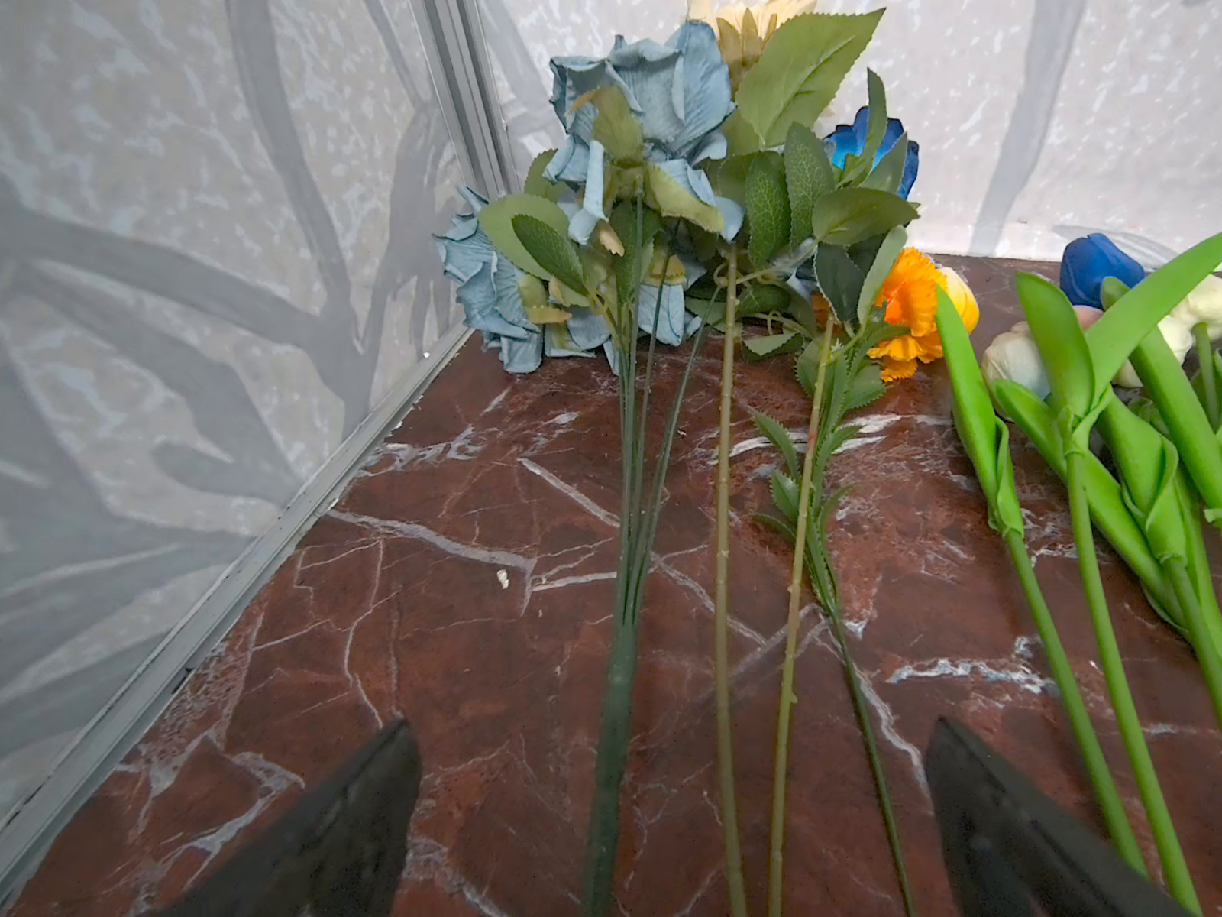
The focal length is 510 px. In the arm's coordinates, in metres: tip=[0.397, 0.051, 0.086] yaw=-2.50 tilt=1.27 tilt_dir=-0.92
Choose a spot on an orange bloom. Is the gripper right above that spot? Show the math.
Orange bloom: at (915, 278)
Where the gripper would land: (679, 852)
Offset right in the image ≈ 0.122 m
Offset up in the image ≈ 0.203 m
Image right, in the arm's axes = (cos(yaw), sin(yaw)) = (cos(-2.50), sin(-2.50)) = (-0.801, -0.598)
Image up, in the arm's axes = (-sin(yaw), cos(yaw)) = (0.598, -0.801)
Move = offset right × image right + offset up × image up = 0.122 × (-0.801, -0.598) + 0.203 × (0.598, -0.801) = (0.024, -0.236) m
New position = tip + move = (0.397, 0.051) + (0.024, -0.236) = (0.421, -0.185) m
Distance to move = √(0.024² + (-0.236)²) = 0.237 m
Lined up (within 0.02 m)? 0.237 ≥ 0.02, so no
